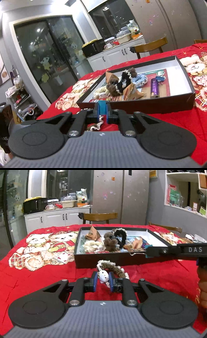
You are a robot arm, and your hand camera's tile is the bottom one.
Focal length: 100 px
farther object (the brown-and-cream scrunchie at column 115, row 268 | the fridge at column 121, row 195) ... The fridge
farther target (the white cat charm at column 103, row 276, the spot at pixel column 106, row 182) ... The spot at pixel column 106, row 182
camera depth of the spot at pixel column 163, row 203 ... 44 in
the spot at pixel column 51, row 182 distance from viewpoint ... 62 in
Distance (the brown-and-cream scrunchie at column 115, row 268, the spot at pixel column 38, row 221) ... 77 in
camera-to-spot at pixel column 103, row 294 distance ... 7 in
